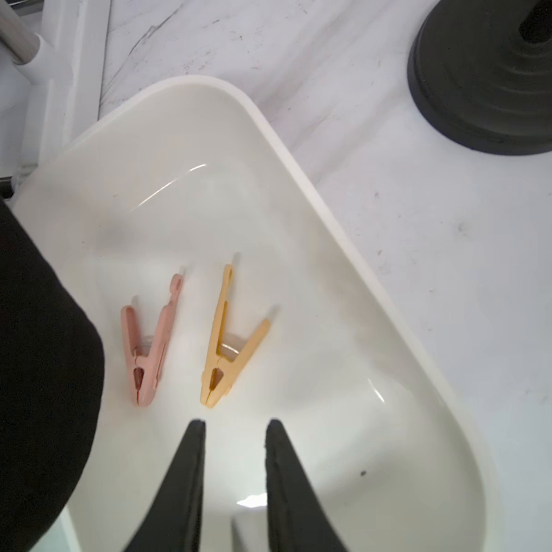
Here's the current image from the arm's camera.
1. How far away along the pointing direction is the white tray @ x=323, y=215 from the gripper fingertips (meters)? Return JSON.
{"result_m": 0.062}
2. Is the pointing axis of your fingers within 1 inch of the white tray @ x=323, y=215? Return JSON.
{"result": false}
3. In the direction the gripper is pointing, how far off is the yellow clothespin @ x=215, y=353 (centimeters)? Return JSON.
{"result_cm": 7.9}
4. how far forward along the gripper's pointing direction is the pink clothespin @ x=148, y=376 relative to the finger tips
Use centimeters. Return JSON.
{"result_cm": 7.9}
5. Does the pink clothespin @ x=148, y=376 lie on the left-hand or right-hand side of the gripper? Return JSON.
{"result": "left"}
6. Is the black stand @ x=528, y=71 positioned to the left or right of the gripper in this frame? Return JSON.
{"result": "right"}
